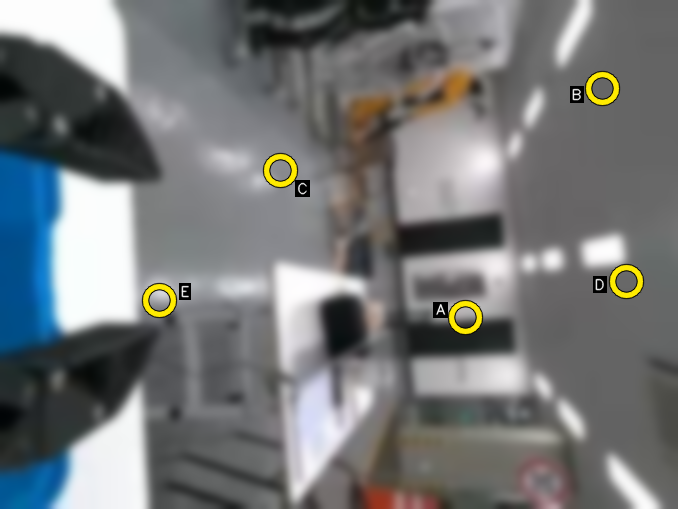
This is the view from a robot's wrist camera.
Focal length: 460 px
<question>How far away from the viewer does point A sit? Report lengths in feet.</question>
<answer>31.4 feet</answer>
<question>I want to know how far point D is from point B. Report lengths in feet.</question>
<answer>6.1 feet</answer>
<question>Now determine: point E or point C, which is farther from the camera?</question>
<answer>point C</answer>
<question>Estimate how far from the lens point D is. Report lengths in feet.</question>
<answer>14.5 feet</answer>
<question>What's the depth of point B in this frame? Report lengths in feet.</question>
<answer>14.8 feet</answer>
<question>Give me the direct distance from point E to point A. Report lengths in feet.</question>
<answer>27.8 feet</answer>
